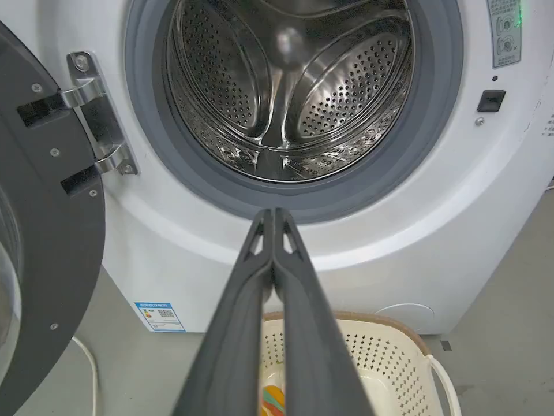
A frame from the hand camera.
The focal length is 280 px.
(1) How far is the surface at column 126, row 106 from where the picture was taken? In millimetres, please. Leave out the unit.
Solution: 304
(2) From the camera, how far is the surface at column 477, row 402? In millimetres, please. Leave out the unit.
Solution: 478
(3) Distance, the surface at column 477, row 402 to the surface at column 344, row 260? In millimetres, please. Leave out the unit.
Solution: 366
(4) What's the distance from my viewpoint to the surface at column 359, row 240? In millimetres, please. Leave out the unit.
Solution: 411
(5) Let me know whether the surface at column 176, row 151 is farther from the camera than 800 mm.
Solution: Nope.
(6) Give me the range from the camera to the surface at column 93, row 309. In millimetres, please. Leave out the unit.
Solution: 672
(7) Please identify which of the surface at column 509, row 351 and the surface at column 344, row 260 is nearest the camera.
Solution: surface at column 344, row 260
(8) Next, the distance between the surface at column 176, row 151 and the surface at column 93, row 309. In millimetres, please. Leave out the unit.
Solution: 558
